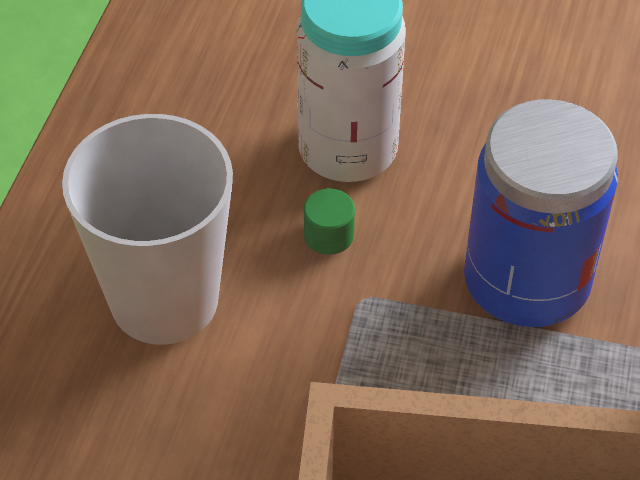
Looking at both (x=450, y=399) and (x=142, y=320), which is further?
(x=142, y=320)

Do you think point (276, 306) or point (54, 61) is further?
point (54, 61)

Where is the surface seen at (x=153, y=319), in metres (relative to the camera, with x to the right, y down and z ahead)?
(-0.089, 0.042, 0.835)

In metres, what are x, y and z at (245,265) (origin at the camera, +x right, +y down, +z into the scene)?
(-0.043, 0.015, 0.893)

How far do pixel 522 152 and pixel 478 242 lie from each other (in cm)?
6.6

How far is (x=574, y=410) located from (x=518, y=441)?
30mm

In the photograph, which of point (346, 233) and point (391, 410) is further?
point (346, 233)

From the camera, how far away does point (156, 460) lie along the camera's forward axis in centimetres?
81.8

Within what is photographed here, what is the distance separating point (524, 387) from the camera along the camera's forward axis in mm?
842

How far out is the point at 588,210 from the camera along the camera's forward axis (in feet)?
2.586

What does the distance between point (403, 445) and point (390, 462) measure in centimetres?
1.8

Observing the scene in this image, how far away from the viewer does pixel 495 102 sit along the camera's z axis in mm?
968

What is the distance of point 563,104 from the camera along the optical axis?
2.651 ft

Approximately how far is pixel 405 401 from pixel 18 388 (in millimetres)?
248

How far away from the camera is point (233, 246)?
90.1 cm

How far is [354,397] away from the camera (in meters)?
0.699

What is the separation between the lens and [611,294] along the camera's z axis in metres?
0.882
